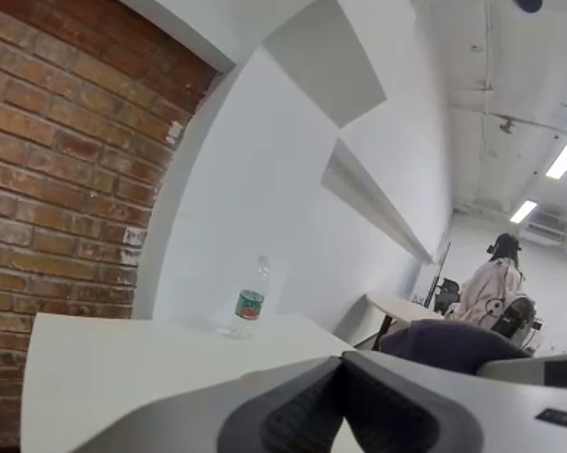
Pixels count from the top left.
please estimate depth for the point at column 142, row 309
50.9 cm
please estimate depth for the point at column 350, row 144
87.9 cm
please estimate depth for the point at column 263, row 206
62.7 cm
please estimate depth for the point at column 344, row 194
123.4 cm
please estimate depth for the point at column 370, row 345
227.1 cm
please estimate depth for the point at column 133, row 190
55.0 cm
